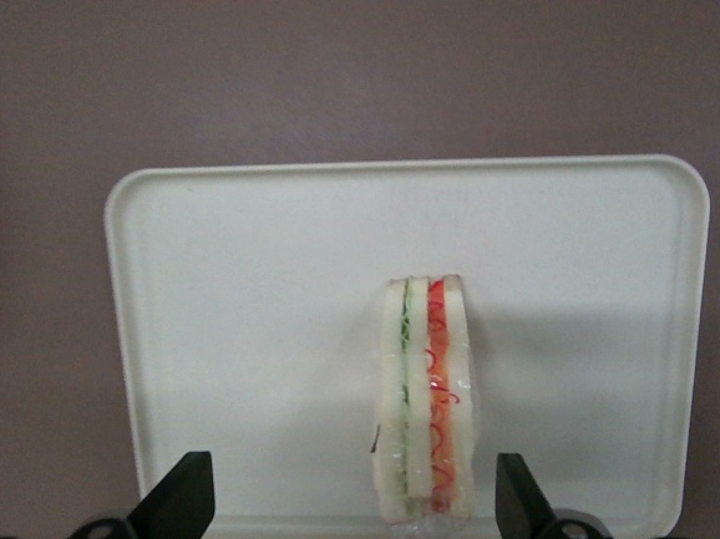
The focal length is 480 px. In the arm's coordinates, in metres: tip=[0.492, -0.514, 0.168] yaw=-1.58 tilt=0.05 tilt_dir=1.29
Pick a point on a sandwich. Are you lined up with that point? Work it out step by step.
Sandwich: pixel (424, 405)
Going straight down, the gripper lands at: (382, 367)
Error right in the picture ≈ 0.023 m
Error up in the picture ≈ -0.015 m
Picture right, in the arm's axes = (cos(yaw), sin(yaw)) = (cos(-1.58), sin(-1.58)) = (-0.009, -1.000)
Picture up, in the arm's axes = (-sin(yaw), cos(yaw)) = (1.000, -0.009)
Move = error right * picture right + error up * picture up = 0.023 * (-0.009, -1.000) + (-0.015) * (1.000, -0.009) = (-0.015, -0.023) m
Target = tip + move = (0.492, -0.514) + (-0.015, -0.023) = (0.477, -0.537) m
Length of the move = sqrt((-0.015)^2 + (-0.023)^2) = 0.027 m
Lined up (within 0.02 m)? 0.027 >= 0.02, so no
